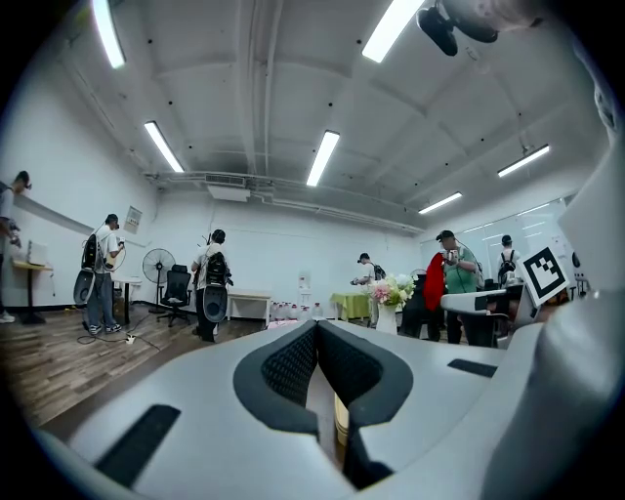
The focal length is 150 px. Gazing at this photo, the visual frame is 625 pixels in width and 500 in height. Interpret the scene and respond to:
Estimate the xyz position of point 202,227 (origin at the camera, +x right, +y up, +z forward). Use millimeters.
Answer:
(-2624, 500, 3005)

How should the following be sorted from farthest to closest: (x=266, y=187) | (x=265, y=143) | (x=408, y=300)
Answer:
1. (x=266, y=187)
2. (x=265, y=143)
3. (x=408, y=300)

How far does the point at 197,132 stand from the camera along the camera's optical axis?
179.6cm

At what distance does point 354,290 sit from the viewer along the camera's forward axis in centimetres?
356.6

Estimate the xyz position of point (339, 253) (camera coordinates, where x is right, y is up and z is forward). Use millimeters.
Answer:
(662, -136, 3736)

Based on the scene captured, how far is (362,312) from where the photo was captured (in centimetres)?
286.9

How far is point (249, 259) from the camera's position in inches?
124.44

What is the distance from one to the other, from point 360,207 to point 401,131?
2235mm

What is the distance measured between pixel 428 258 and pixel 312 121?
5.075 metres

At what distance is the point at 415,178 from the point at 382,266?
8.518 ft

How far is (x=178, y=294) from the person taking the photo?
2.183 m

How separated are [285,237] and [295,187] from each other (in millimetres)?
1247

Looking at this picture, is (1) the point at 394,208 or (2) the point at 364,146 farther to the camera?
(1) the point at 394,208

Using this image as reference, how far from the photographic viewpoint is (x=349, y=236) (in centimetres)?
393.9

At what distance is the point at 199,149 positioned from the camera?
218.5cm

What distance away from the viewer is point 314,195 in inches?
146.21

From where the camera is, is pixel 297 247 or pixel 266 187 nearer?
pixel 266 187

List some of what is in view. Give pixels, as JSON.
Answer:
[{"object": "container", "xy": [341, 421]}]
